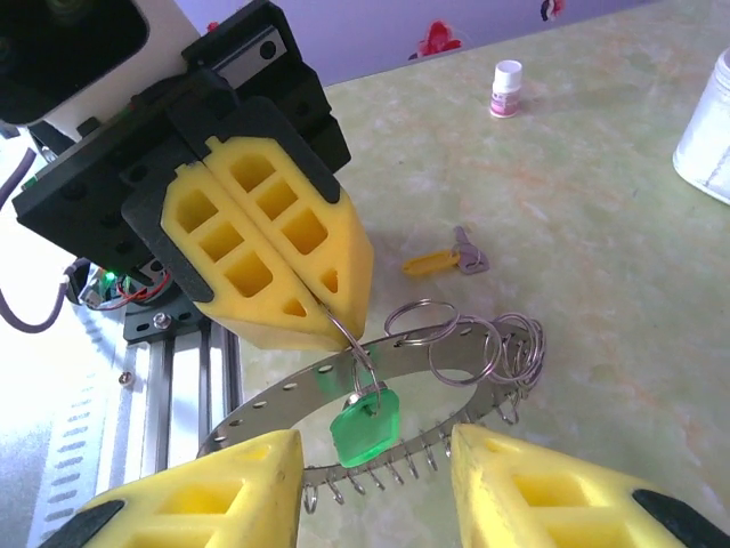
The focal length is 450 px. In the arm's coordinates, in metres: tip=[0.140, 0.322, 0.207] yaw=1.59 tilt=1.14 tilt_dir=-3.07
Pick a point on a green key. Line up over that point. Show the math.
Green key: at (363, 433)
Where the gripper would land: below the image
Offset right in the image: about -0.008 m
Offset up in the image: about 0.016 m
Image right, in the arm's axes = (cos(yaw), sin(yaw)) = (cos(1.59), sin(1.59)) = (-0.019, 1.000)
Image up, in the arm's axes = (-sin(yaw), cos(yaw)) = (-1.000, -0.019)
Move = offset right * image right + offset up * image up = -0.008 * (-0.019, 1.000) + 0.016 * (-1.000, -0.019) = (-0.016, -0.008) m
Target = tip + move = (0.140, 0.322) + (-0.016, -0.008) = (0.124, 0.314) m
Distance to move = sqrt((-0.016)^2 + (-0.008)^2) = 0.018 m
Lined up before moving (within 0.02 m)? 0.018 < 0.02, so yes
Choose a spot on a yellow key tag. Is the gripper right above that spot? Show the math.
Yellow key tag: at (424, 265)
Where the gripper would land: below the image
Offset right in the image: about 0.022 m
Offset up in the image: about 0.210 m
Image right, in the arm's axes = (cos(yaw), sin(yaw)) = (cos(1.59), sin(1.59)) = (-0.019, 1.000)
Image up, in the arm's axes = (-sin(yaw), cos(yaw)) = (-1.000, -0.019)
Move = offset right * image right + offset up * image up = 0.022 * (-0.019, 1.000) + 0.210 * (-1.000, -0.019) = (-0.210, 0.018) m
Target = tip + move = (0.140, 0.322) + (-0.210, 0.018) = (-0.070, 0.340) m
Distance to move = sqrt((-0.210)^2 + 0.018^2) = 0.211 m
Lined up (within 0.02 m)? 0.211 >= 0.02, so no
